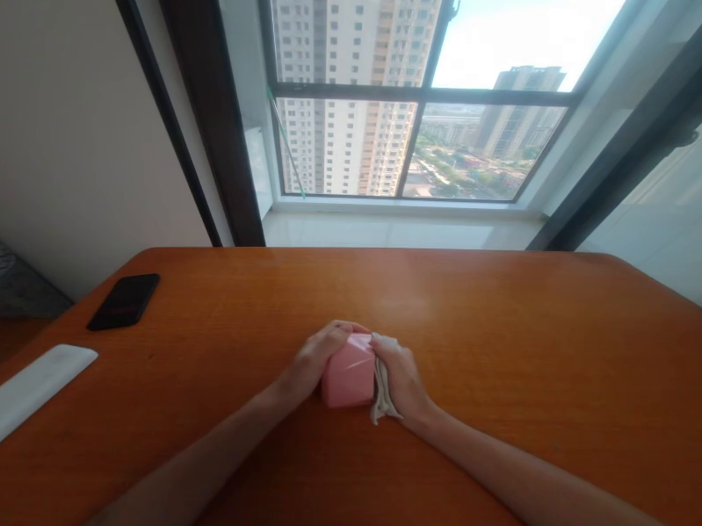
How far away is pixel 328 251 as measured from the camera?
0.690 meters

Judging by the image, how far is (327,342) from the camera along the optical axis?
336 mm

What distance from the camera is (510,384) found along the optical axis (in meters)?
0.424

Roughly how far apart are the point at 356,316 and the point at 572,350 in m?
0.347

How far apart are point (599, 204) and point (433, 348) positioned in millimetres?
727

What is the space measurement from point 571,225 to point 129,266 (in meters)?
1.216

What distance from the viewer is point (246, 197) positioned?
2.268 ft

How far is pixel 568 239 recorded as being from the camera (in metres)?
0.873

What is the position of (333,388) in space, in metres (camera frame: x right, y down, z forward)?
(-0.021, 0.184, 0.323)

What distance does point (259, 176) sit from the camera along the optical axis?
74.43 inches

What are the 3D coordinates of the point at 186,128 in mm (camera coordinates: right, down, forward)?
(-319, -346, 477)

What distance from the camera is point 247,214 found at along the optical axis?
2.399 ft

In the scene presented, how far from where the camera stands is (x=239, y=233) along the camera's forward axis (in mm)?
773

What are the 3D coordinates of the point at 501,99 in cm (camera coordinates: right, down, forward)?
(104.9, -150.8, 182.1)

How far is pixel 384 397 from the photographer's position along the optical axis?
0.321 metres

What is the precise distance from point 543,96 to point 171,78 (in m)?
2.335
